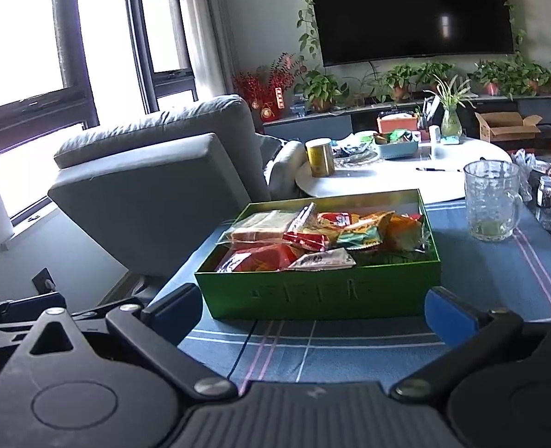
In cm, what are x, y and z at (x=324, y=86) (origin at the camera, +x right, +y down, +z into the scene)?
(33.3, -96.8, 226.8)

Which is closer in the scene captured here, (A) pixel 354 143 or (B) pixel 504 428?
(B) pixel 504 428

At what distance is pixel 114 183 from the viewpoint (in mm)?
721

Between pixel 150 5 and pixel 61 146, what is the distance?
5.250ft

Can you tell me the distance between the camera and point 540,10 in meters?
1.700

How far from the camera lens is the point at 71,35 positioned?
1167 mm

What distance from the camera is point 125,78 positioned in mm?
1678

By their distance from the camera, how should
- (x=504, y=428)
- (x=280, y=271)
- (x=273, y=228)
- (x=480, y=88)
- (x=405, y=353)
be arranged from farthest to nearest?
1. (x=480, y=88)
2. (x=273, y=228)
3. (x=280, y=271)
4. (x=405, y=353)
5. (x=504, y=428)

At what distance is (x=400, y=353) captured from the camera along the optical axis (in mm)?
288

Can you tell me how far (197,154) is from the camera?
0.647 m

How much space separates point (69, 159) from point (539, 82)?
2.836m

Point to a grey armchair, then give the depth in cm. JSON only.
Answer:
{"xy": [163, 185], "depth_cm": 71.4}

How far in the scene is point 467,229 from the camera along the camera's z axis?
0.437 metres

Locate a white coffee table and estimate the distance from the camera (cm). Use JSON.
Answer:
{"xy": [402, 172], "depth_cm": 97.9}

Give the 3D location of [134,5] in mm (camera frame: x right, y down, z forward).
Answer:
(-878, -1264, 1604)

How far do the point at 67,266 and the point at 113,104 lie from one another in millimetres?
917

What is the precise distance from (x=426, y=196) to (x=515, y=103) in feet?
6.503

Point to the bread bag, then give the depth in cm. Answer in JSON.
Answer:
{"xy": [260, 227], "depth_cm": 44.3}

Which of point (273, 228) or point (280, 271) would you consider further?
point (273, 228)

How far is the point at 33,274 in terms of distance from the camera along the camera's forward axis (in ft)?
3.157

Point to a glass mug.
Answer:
(492, 199)
